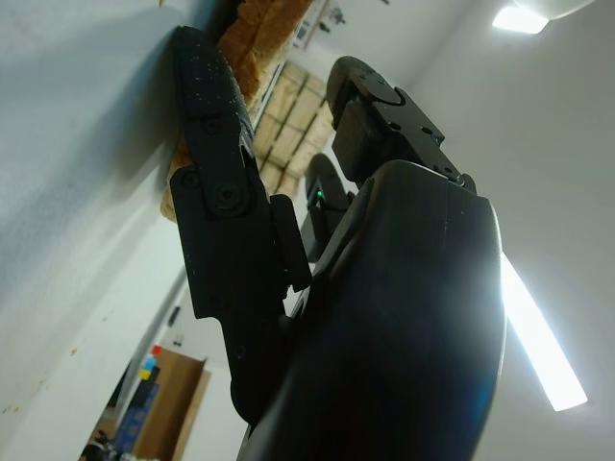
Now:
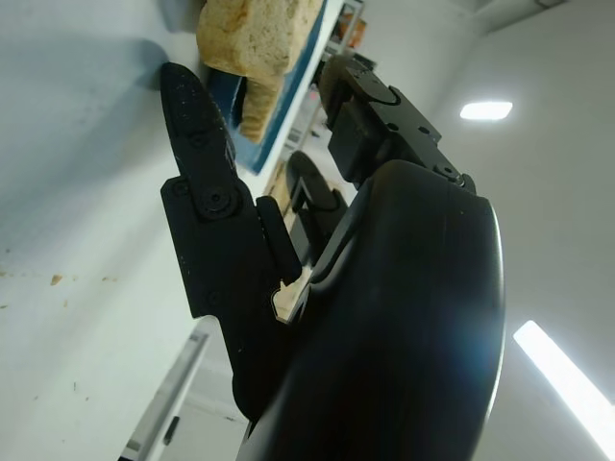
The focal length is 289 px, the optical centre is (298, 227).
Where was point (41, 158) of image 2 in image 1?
[49, 326]
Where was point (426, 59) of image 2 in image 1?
out of view
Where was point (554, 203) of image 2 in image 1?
[559, 141]
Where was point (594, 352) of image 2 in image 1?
[550, 286]
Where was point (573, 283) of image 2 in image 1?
[550, 223]
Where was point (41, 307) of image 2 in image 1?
[61, 364]
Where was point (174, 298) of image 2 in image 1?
[160, 270]
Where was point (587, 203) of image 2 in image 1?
[591, 146]
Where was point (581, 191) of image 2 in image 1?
[589, 133]
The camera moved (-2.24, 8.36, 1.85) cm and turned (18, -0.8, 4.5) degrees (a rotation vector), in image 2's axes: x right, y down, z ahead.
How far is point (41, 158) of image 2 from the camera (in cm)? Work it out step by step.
Match in image 1: (49, 326)
Lens distortion: small
Without the rotation = (49, 326) rotated by (-18, 0.8, -4.5) degrees = (22, 466)
Disparity in y = 466 - 158 = 308 px
Pixels from centre = 466 - 227 = 239 px
Depth = (focal length * move down - pixels from centre * move ahead) / disparity = (289 * 8.36 - 239 * 1.85) / 308 = (2416.04 - 442.15) / 308 = 1973.89 / 308 = 6.4 cm
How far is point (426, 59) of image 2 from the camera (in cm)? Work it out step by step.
Match in image 1: out of view, so can't triangulate
Depth: about 392.2 cm
